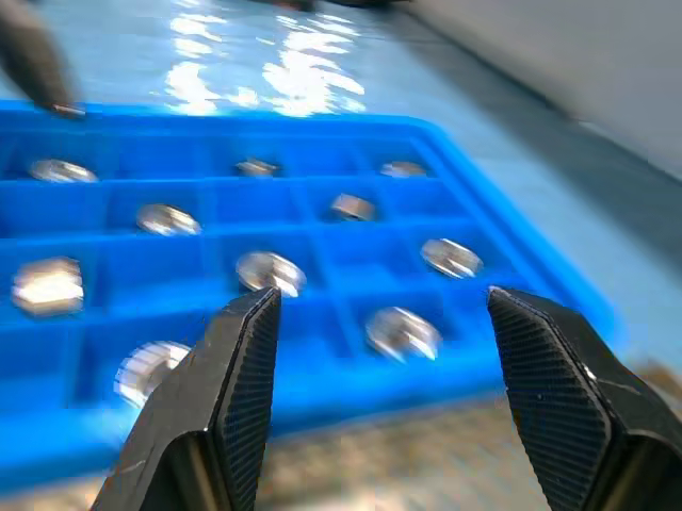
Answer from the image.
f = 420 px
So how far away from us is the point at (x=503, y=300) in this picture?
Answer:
9.6 centimeters.
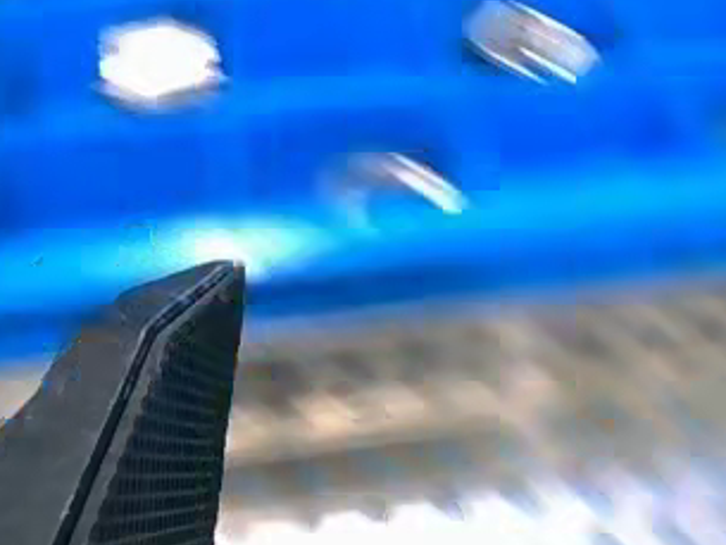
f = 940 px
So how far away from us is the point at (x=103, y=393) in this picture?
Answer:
7.5 centimeters.
